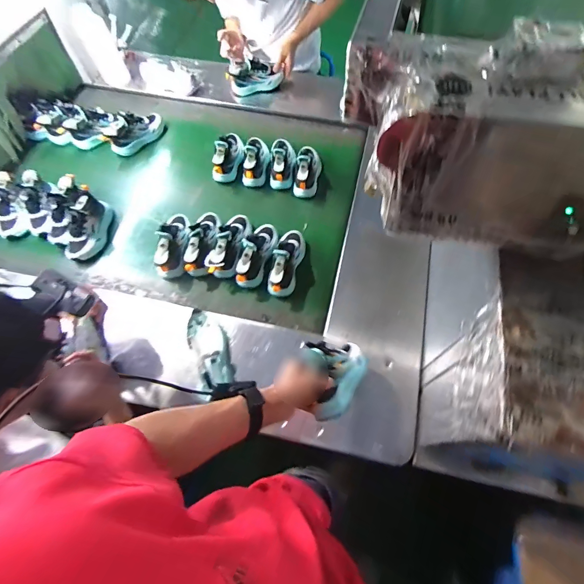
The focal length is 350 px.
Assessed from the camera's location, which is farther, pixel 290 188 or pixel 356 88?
pixel 290 188

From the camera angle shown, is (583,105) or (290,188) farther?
(290,188)

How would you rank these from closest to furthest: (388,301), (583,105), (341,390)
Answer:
(583,105) → (341,390) → (388,301)

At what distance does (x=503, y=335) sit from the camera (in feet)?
1.421

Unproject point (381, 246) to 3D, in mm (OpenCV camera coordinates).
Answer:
(255, -130, 960)

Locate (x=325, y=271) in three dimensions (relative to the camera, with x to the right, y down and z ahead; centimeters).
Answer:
(9.7, -5.9, 96.5)

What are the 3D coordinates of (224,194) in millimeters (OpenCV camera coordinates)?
(-208, -310, 1114)

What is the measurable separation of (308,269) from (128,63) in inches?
44.76

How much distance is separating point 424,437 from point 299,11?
1394 millimetres

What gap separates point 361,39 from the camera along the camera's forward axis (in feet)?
1.130

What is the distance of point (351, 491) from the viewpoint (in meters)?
1.460

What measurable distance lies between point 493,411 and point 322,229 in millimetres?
711

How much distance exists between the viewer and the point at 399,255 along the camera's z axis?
94.2cm

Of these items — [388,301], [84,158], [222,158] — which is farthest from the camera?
[84,158]

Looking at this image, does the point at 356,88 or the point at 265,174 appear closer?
the point at 356,88

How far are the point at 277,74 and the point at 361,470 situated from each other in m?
1.572

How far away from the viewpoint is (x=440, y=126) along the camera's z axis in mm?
319

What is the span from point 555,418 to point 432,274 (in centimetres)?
53.8

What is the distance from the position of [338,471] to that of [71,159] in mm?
1492

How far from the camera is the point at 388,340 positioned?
854 mm

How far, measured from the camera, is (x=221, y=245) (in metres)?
0.935

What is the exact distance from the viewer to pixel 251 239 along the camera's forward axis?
92.4 cm

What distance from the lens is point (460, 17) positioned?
1.787ft
